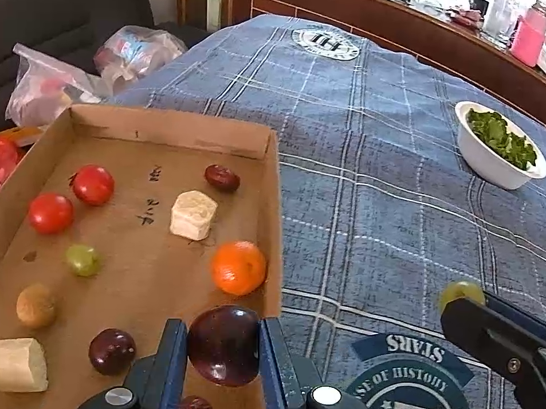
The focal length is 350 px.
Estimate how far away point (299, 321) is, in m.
0.232
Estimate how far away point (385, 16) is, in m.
0.711
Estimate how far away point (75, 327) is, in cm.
21.2
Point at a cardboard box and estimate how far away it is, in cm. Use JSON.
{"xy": [153, 276], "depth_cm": 24.3}
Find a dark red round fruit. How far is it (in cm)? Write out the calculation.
Position in the image: (224, 333)
Endpoints: (223, 305), (223, 385)
Size in pixels = 385 - 305 = 80 px
True size ≈ 2.9 cm
Depth = focal length * true size / size in pixels = 350 * 2.9 / 80 = 12.7 cm
